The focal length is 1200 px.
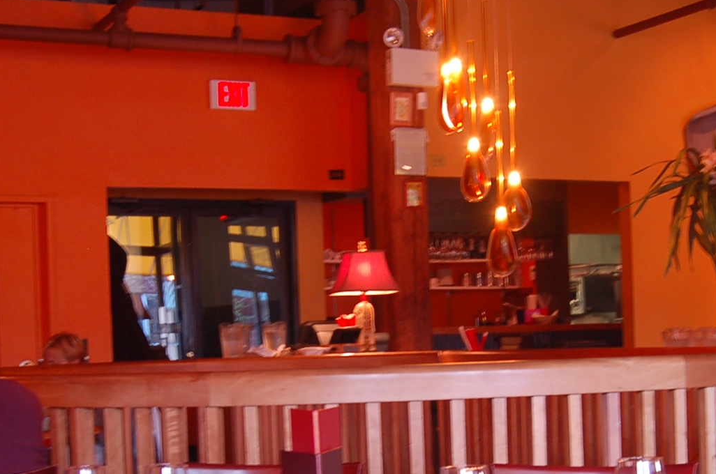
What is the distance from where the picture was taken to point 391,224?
860 centimetres

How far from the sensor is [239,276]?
33.9 ft

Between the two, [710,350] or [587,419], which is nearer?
[587,419]

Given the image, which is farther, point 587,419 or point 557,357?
point 557,357

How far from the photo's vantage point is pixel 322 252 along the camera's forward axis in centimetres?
1054

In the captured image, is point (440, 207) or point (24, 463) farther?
point (440, 207)

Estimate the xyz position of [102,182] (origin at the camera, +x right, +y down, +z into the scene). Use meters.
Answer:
(-1.86, -0.39, 8.88)

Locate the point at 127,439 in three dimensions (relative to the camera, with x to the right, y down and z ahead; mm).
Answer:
(-694, 611, 3601)

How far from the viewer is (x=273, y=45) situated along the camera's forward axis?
911cm

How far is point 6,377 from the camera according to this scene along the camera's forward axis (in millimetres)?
4101

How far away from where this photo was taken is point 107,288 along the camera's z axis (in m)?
8.87

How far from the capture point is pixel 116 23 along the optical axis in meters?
8.69

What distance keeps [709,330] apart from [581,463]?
313cm

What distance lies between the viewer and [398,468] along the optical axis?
15.1 feet

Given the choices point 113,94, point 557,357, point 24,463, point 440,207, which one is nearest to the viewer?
point 24,463

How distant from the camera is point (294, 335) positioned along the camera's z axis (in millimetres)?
10431

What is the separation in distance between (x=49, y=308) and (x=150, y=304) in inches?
58.7

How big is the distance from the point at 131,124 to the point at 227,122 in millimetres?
735

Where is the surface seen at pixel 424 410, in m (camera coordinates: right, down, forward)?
(0.20, 0.52, 3.54)

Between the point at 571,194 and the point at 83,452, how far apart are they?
8.32 meters

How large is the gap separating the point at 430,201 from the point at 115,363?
559cm

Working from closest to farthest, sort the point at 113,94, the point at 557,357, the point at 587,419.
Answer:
the point at 587,419, the point at 557,357, the point at 113,94

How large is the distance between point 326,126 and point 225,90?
851mm
